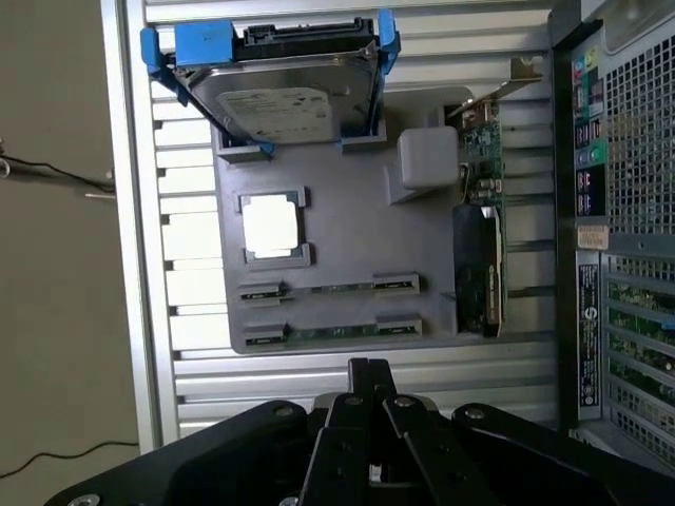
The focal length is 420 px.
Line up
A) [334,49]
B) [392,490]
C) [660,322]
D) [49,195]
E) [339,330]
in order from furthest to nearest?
[49,195], [339,330], [660,322], [334,49], [392,490]

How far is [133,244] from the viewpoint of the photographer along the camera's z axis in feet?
1.160

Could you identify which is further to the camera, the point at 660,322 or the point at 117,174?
the point at 117,174

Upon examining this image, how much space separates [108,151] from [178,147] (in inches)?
41.26

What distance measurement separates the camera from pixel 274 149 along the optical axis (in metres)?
0.341

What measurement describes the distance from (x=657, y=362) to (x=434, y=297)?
0.157 meters

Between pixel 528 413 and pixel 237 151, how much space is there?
0.326m

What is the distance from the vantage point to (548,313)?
1.164 ft

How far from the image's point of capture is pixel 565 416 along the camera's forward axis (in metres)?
0.349

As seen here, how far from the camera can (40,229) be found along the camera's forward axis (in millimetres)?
1247

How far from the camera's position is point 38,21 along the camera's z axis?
1.215 m

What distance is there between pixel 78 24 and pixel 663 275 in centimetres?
152.4

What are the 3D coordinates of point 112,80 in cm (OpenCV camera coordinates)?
(-18.9, -14.9, 34.5)

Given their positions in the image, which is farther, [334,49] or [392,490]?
[334,49]

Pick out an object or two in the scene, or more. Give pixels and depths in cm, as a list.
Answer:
- flat silver processor chip (272, 224): 33.2 cm
- upright expansion card (480, 274): 28.0 cm
- tilted hard drive (285, 96): 23.1 cm
- ram (329, 332): 34.3 cm
- grey tray (349, 241): 34.4 cm

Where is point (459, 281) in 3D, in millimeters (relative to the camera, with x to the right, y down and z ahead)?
(92, 18, 313)

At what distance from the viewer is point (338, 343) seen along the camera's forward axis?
352mm

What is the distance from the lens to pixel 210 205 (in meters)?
0.352
